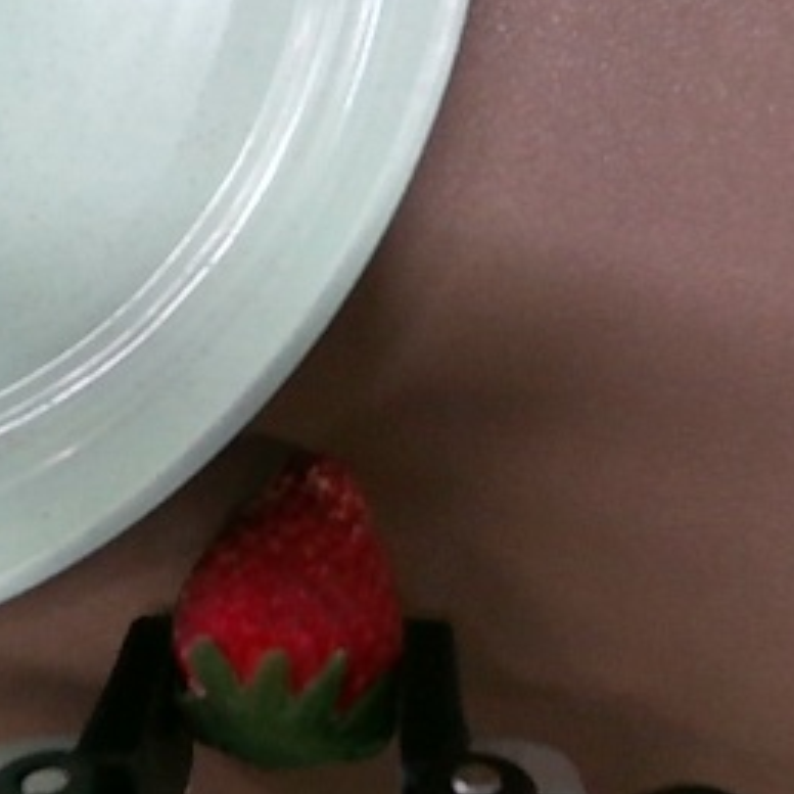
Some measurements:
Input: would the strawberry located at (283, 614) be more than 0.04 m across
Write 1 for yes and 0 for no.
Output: 0
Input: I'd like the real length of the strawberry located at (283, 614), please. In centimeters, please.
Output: 3.8 cm
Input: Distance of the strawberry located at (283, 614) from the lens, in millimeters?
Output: 136 mm
